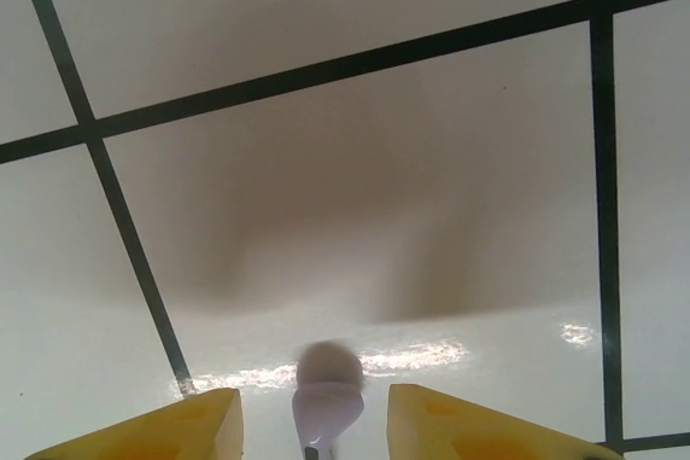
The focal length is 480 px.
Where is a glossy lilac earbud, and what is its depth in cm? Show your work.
Location: (327, 403)
Edges: (293, 413), (361, 413)
Span in the image = 361 - 293 = 68 px
True span ≈ 1.6 cm
Distance = focal length × true span / span in the image = 480 × 1.6 / 68 = 11.3 cm
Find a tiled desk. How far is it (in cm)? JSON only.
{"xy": [425, 98], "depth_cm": 9.1}
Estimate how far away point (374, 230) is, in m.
0.101
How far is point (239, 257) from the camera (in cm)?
10.6
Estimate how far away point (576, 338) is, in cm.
10.6
